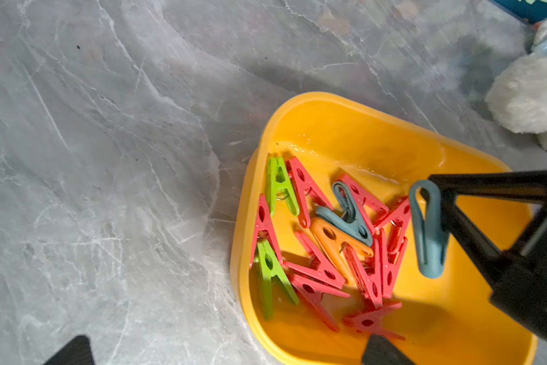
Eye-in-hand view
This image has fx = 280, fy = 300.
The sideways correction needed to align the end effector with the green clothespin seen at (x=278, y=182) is 1.5 inches right.
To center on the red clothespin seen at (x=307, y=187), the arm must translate right.
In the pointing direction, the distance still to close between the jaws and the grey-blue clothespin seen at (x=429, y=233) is 2.7 inches.
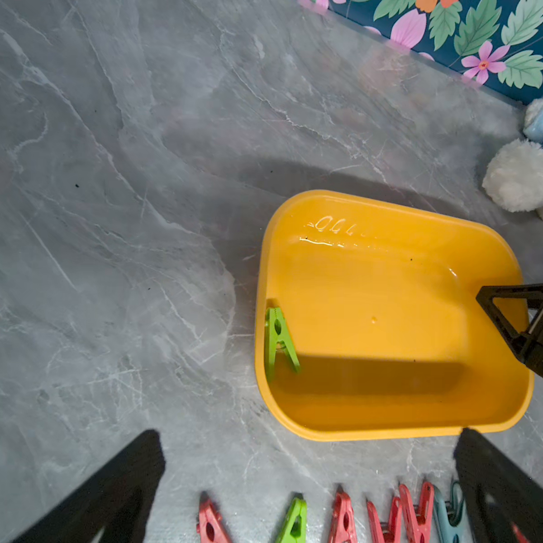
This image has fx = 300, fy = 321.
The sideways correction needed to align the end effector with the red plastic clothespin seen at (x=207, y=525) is 3.0 inches left.
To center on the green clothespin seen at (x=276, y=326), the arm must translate left.
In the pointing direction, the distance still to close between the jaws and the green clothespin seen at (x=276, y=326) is 5.4 inches.
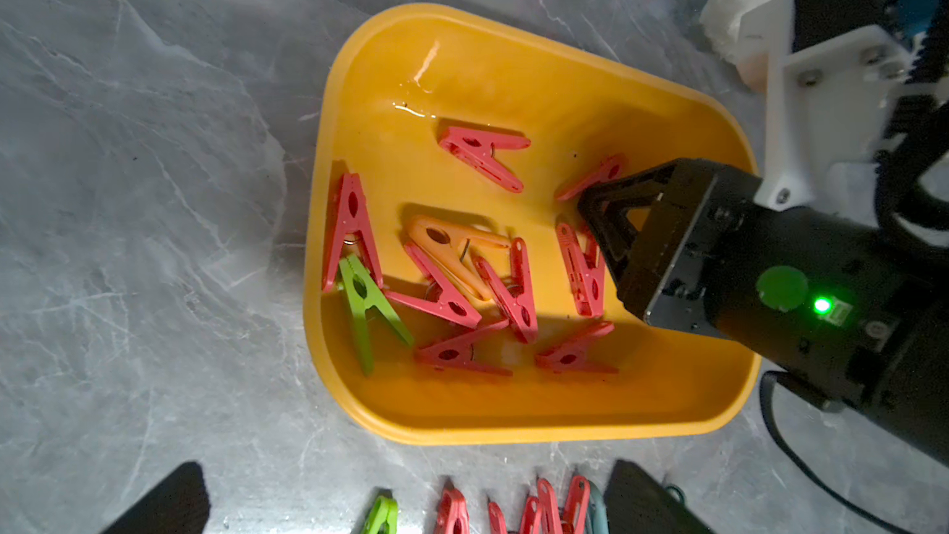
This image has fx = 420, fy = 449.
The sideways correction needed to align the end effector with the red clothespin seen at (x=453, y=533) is 0.8 inches right.
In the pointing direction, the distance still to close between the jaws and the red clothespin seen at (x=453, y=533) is 2.8 inches.
